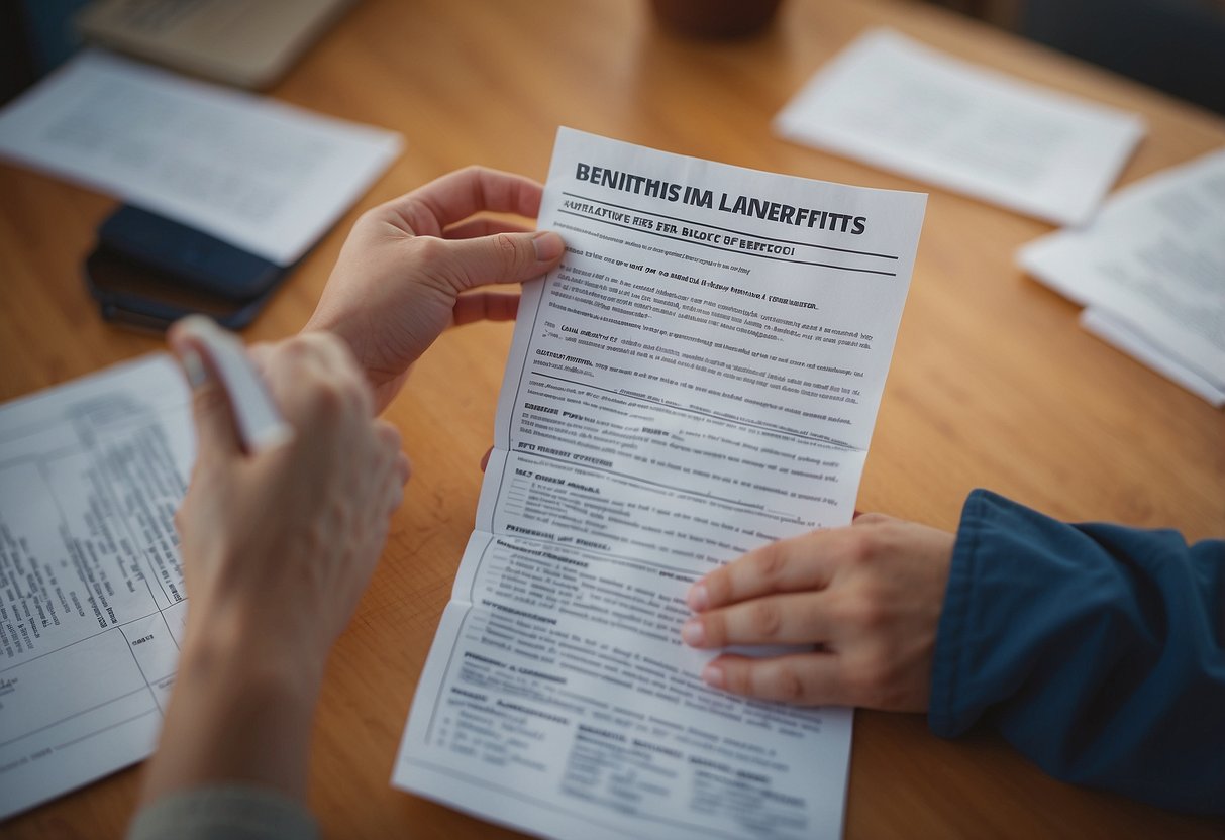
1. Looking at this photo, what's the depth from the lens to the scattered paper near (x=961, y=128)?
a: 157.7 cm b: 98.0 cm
b
